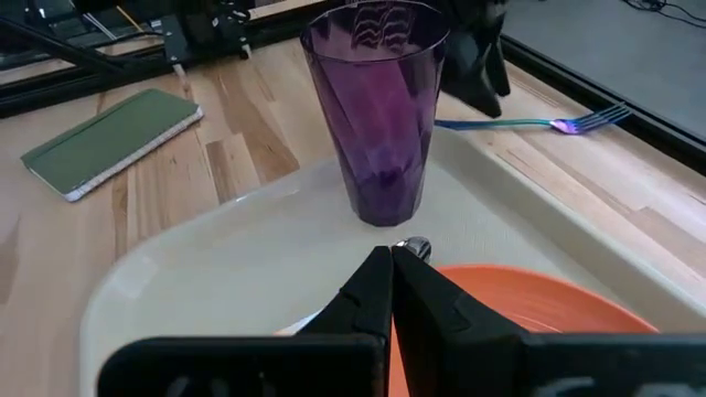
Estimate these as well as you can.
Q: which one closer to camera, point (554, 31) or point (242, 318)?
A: Point (242, 318).
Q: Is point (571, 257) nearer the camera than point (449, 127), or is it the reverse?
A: Point (571, 257).
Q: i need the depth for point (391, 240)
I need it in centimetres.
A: Roughly 30.1 cm.
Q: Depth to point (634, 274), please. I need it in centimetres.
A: Roughly 24.7 cm.
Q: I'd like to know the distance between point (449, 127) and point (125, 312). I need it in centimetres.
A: Roughly 35.3 cm.
